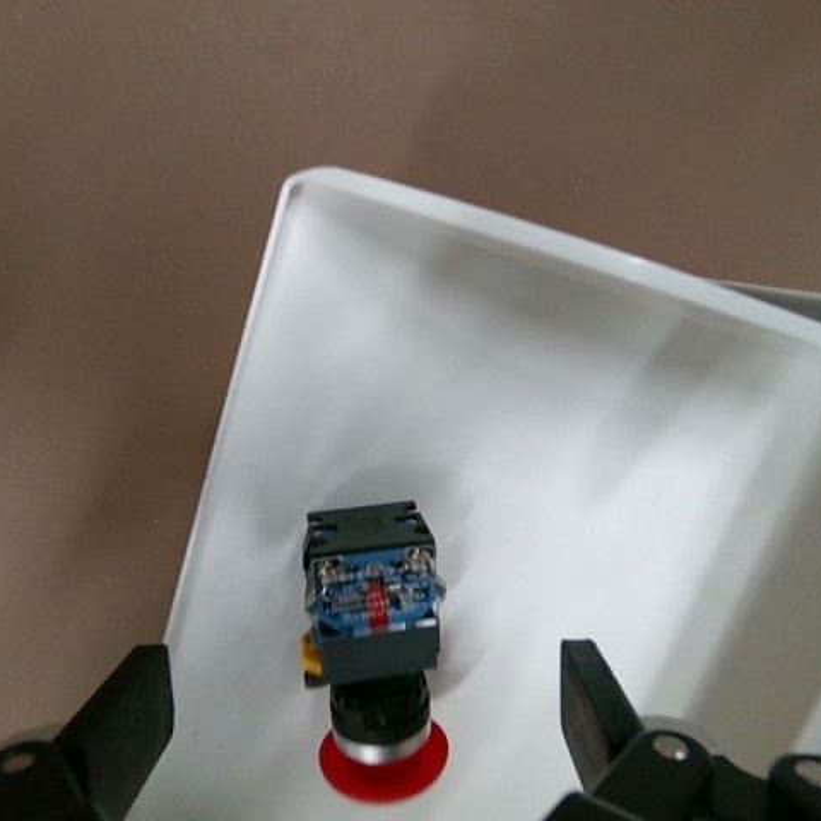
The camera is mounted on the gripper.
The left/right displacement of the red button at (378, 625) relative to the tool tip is 0.3 cm to the right.
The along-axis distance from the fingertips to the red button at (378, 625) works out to 1.7 cm.
